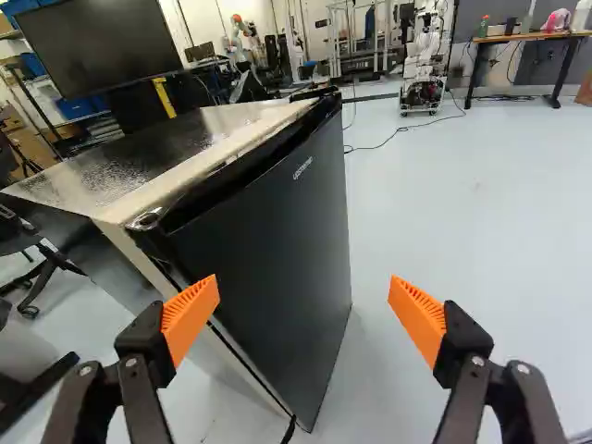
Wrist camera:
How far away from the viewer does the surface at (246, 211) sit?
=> Approximately 0.25m.
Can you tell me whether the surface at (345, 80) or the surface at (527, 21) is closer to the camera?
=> The surface at (527, 21).
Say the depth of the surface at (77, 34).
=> Approximately 2.05m.
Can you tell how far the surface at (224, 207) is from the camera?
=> Approximately 0.22m.
